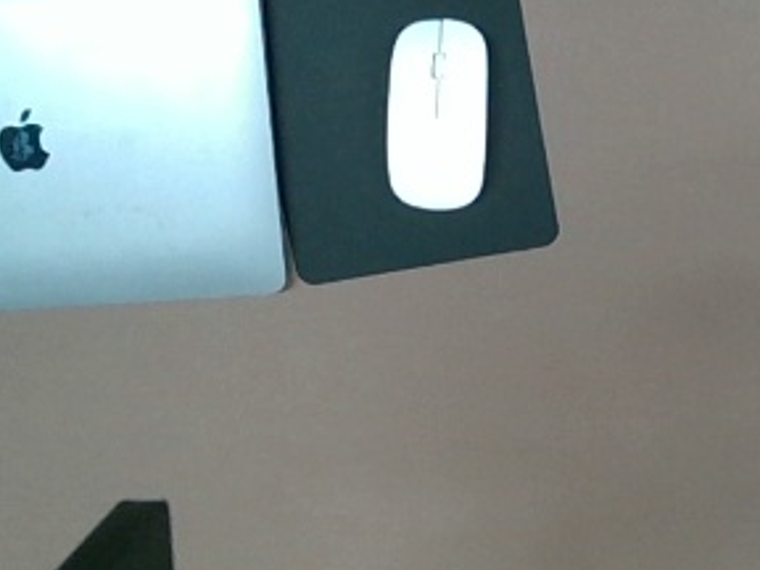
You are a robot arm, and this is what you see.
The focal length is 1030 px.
**If the photo were cut along a vertical line running between the dark apple logo and the white mouse, which piece would hold the dark apple logo, the right or left one?**
left

**After a horizontal mirror of the image, is the white mouse found to the left or right of the dark apple logo?**
left

